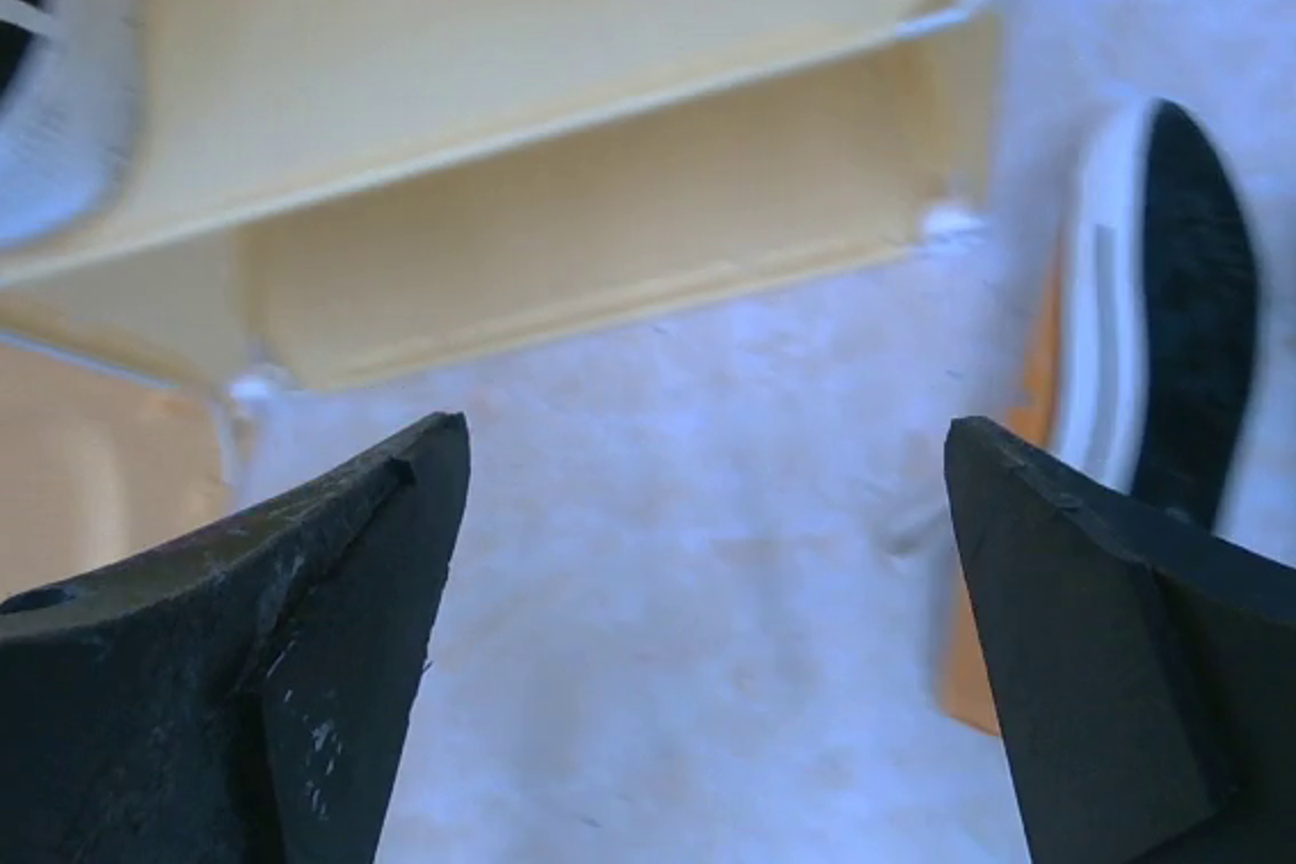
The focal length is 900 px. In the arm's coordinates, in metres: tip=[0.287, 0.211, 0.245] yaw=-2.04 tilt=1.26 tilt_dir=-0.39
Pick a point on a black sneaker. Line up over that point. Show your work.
Black sneaker: pixel (1160, 282)
Where the gripper would land: (853, 582)
Error right in the image ≈ 0.117 m
Error up in the image ≈ 0.092 m
Image right, in the arm's axes = (cos(yaw), sin(yaw)) = (cos(-2.04), sin(-2.04)) = (-0.452, -0.892)
Image up, in the arm's axes = (-sin(yaw), cos(yaw)) = (0.892, -0.452)
Move = error right * image right + error up * image up = 0.117 * (-0.452, -0.892) + 0.092 * (0.892, -0.452) = (0.029, -0.146) m
New position = tip + move = (0.287, 0.211) + (0.029, -0.146) = (0.316, 0.065) m
Length of the move = sqrt(0.029^2 + (-0.146)^2) = 0.149 m
Lined up to begin with (within 0.02 m)? 0.149 >= 0.02, so no
